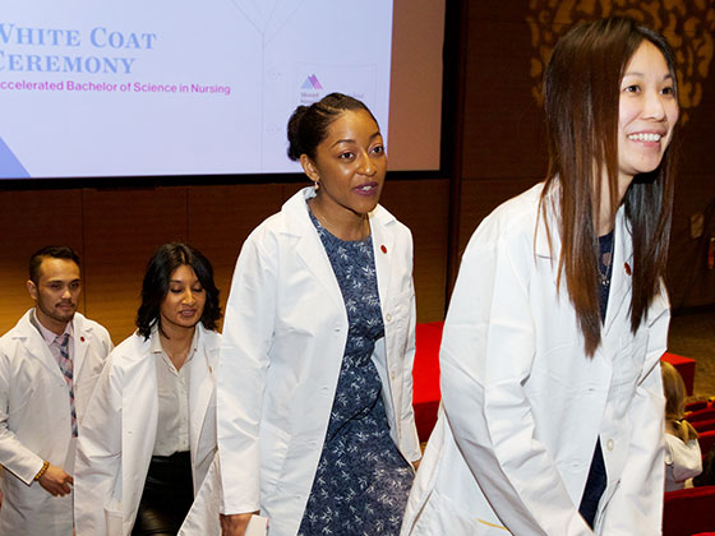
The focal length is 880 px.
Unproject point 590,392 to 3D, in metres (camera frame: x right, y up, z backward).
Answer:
(0.43, -0.23, -1.63)

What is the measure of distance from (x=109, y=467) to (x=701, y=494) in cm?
188

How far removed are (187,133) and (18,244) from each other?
1.53 m

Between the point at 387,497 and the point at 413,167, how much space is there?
5.94 meters

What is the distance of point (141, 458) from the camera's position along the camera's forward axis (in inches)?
112

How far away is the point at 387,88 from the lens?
773 centimetres

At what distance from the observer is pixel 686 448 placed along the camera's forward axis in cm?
315

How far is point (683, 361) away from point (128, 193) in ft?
14.7

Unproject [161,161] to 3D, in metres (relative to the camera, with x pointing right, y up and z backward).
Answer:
(-1.54, 0.84, -6.84)

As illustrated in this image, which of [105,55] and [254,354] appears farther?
[105,55]

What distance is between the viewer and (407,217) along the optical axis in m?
8.21

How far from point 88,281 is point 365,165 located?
4945 millimetres

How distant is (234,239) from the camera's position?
743cm

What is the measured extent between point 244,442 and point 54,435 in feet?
4.98

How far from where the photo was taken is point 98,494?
290 centimetres

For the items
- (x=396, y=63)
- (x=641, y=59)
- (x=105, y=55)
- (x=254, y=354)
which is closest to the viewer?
(x=641, y=59)

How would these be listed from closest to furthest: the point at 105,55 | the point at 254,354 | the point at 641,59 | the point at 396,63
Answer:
the point at 641,59 → the point at 254,354 → the point at 105,55 → the point at 396,63

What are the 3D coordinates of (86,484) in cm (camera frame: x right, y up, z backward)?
(-91, -73, -291)

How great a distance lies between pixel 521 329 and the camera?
1517mm

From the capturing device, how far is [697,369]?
755 cm

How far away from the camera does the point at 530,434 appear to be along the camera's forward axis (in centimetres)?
152

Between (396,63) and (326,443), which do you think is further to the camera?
(396,63)

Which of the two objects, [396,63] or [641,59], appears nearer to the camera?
[641,59]
